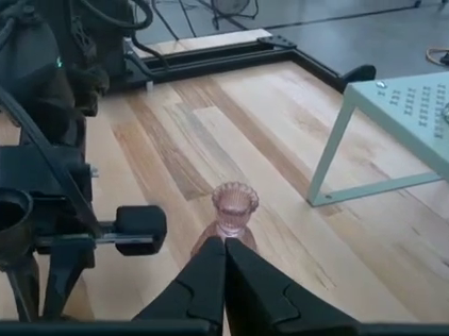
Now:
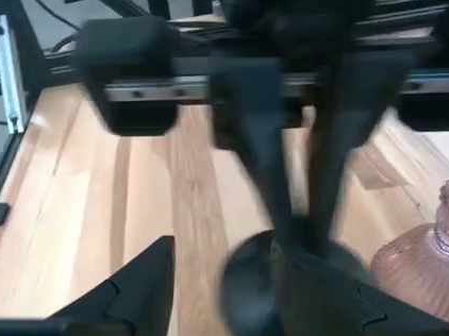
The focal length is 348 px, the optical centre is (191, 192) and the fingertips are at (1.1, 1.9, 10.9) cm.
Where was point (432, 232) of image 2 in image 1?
[218, 226]
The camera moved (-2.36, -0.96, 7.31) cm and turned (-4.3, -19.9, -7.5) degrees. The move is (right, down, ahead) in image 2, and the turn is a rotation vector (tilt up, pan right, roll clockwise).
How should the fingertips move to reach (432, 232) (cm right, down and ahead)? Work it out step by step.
Same point in image 1: (218, 226)
Lens distortion: small
With the camera's turn undone = (218, 226) rotated by (4.3, 19.9, 7.5) degrees = (344, 213)
Parallax in x = 344 - 432 = -88 px
Pixels from centre = 344 - 191 = 153 px
Depth = (focal length · move right - pixels from centre · move ahead) / parallax = (348 · (-2.36) - 153 · 7.31) / (-88) = (-821.28 - 1118.43) / (-88) = -1939.71 / (-88) = 22.0 cm
Right of the camera ≈ 15.4 cm
Down from the camera ≈ 2.6 cm
Offset = (right, down, depth) - fingertips = (15.4, 2.6, 22.0) - (1.1, 1.9, 10.9) = (14.3, 0.7, 11.1) cm
Between the fingers? no
